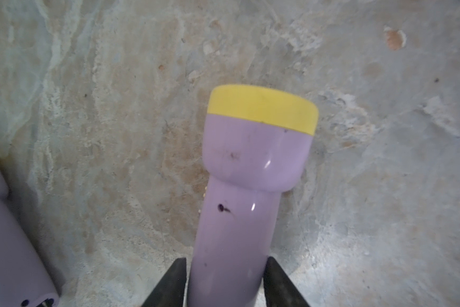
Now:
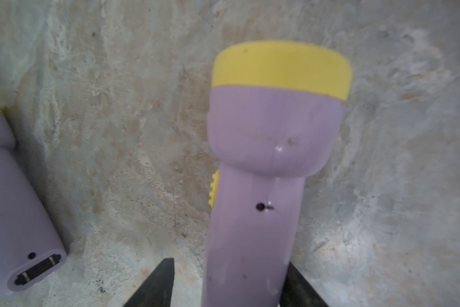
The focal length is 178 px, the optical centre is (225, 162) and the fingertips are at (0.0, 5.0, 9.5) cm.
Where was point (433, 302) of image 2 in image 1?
out of view
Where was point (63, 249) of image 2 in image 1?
[56, 292]
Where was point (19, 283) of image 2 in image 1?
out of view
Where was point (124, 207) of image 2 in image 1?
[116, 246]
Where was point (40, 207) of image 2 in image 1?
[32, 251]
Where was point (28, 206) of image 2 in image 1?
[21, 253]
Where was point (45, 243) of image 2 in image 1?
[38, 288]
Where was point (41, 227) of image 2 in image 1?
[34, 272]
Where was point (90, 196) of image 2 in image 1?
[82, 238]
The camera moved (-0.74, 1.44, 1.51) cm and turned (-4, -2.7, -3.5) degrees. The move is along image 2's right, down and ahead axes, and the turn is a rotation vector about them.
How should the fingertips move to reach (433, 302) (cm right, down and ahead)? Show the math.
In image 1: out of view, so can't triangulate
Estimated depth ≈ 8.4 cm
Right of the camera ≈ 9.9 cm
Down from the camera ≈ 6.1 cm
Offset = (right, down, depth) - fingertips = (9.9, 6.1, 8.4) - (0.0, 5.0, 9.5) = (9.9, 1.1, -1.1) cm
Between the fingers? no
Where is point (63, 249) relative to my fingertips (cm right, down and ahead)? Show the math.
In image 1: (56, 292)
Lens distortion: small, but non-square pixels can throw off triangulation
Estimated depth ≈ 12.8 cm
Right of the camera ≈ -11.7 cm
Down from the camera ≈ 5.8 cm
Offset = (right, down, depth) - fingertips = (-11.7, 5.8, 12.8) - (0.0, 5.0, 9.5) = (-11.7, 0.8, 3.3) cm
Between the fingers? no
